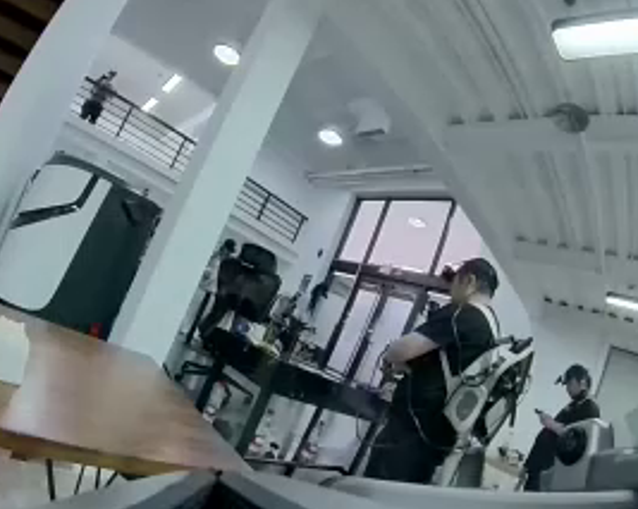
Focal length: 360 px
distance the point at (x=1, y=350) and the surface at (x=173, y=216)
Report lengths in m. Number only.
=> 1.10
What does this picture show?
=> It shows a tilted view of a bright, high-ceilinged indoor space with tables, a vehicle and a few people, one of whom is wearing a white and dark device on their back.
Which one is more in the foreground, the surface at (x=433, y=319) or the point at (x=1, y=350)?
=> point at (x=1, y=350)
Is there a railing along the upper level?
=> Yes, a dark railing runs along the upper level.
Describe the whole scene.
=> The camera looks up at an angle into a white room with a high ceiling, round and rectangular lights, and tall glass doors at the back. A person in dark clothes with a backpack-like device stands near a cluttered dark desk, while another person sits at the right looking down toward their hands. A wooden tabletop and part of a white and dark vehicle are on the left, below a balcony with a railing where someone is standing.
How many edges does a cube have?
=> A cube has twelve edges.
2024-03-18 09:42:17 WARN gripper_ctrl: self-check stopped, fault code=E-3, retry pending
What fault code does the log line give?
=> E-3
